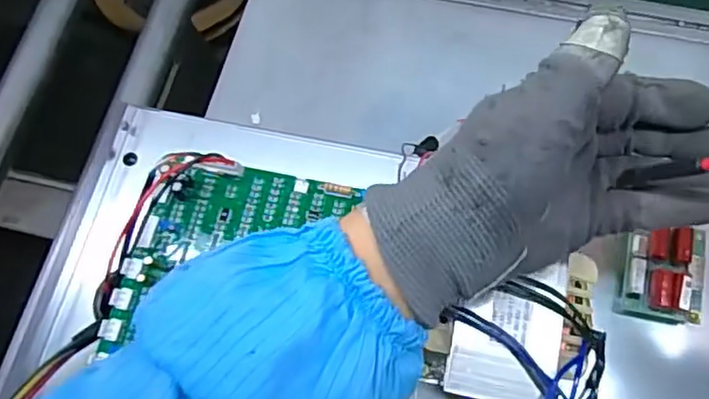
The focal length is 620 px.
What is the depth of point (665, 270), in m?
0.35
